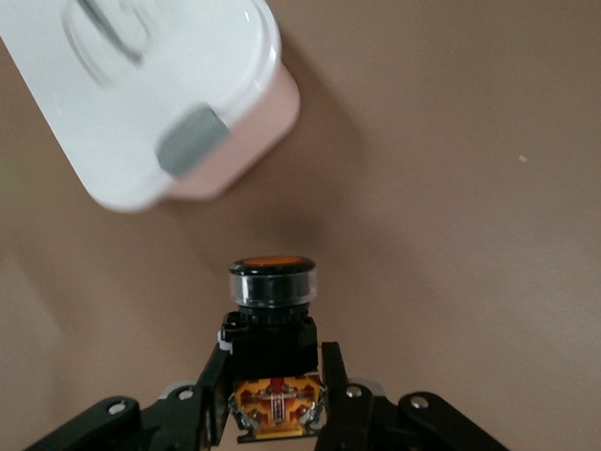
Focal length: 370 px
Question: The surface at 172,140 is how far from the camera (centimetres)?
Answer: Approximately 31.3 cm.

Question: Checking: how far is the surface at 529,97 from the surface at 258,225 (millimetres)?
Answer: The distance is about 317 mm.

